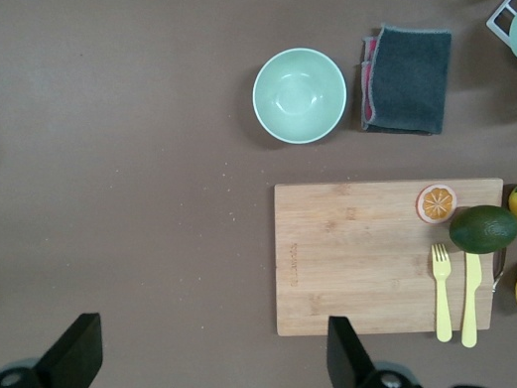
jaw alignment to the green bowl at 299,93 (inches; count right and down as positive) ... (4, -6)
the wooden cutting board at 354,242 left-right relation to gripper ... right
the wooden cutting board at 354,242 depth along approach from the gripper tips (inches) ... 16
gripper approach offset of the green bowl at 299,93 (inches) ... 15
